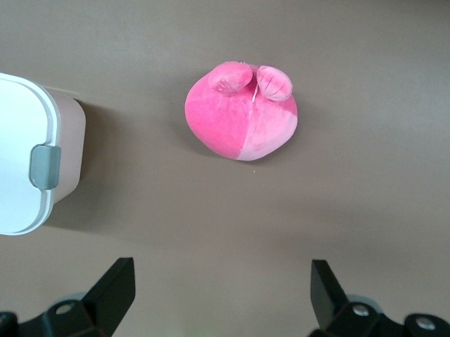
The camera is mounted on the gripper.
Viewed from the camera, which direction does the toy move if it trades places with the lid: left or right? left
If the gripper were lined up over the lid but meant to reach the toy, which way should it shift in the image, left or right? right
